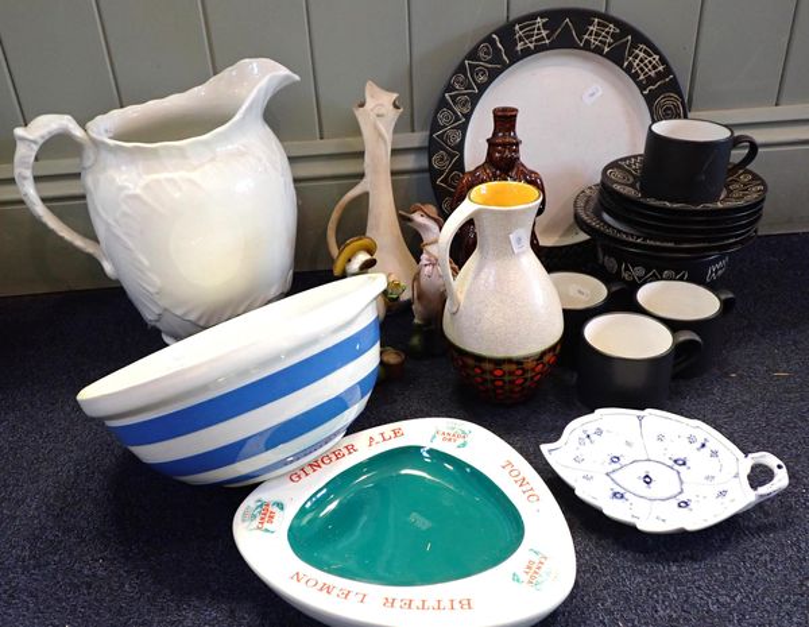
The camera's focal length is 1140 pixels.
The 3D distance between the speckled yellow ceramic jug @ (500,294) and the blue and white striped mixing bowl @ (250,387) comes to 25.7 cm.
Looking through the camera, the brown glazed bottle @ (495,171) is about 117.3 cm away.
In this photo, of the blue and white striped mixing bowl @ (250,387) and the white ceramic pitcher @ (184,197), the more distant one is the white ceramic pitcher.
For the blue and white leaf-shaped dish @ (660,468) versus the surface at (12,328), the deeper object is the surface at (12,328).
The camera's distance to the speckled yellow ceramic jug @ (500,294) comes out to 104.5 cm.
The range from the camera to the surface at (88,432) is 112.8 cm.
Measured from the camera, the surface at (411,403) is 113.2 cm away.
